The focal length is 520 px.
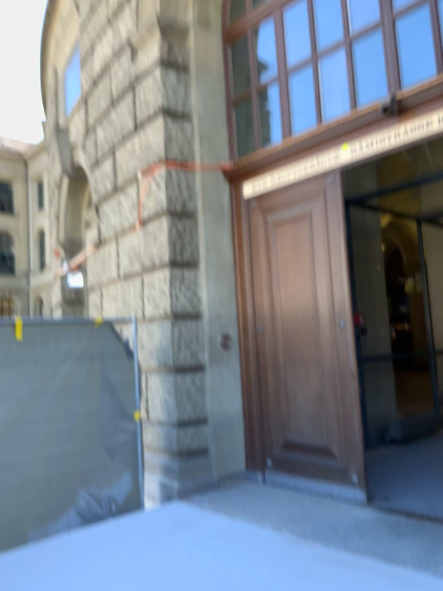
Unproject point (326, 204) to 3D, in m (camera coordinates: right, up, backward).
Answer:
(0.92, 0.80, -4.62)

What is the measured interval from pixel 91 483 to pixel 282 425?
184cm

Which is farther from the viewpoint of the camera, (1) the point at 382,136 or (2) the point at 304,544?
(1) the point at 382,136

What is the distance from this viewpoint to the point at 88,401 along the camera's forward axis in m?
4.76

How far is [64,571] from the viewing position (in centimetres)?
336

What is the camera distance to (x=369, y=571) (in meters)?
3.04

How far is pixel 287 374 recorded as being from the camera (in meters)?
4.92

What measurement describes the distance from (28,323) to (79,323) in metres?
0.48

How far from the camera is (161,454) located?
4986 mm

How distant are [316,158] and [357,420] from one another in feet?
7.56

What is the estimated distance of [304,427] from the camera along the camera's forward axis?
15.6 feet

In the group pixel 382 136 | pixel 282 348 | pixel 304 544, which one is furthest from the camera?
pixel 282 348

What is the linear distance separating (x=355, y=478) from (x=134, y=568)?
1.98 m

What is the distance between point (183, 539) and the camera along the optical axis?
375 cm

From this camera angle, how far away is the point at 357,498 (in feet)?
14.2

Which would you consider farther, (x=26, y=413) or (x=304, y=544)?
(x=26, y=413)

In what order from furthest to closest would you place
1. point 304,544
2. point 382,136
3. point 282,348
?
1. point 282,348
2. point 382,136
3. point 304,544

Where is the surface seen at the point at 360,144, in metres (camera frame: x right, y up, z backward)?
(1.14, 1.24, -4.32)

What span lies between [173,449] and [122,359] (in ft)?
3.18

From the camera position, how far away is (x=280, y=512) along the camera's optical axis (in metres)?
4.18

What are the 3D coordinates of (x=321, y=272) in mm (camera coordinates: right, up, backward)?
(891, 203, -4681)

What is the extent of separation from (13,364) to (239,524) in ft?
7.17

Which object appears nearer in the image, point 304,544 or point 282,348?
point 304,544
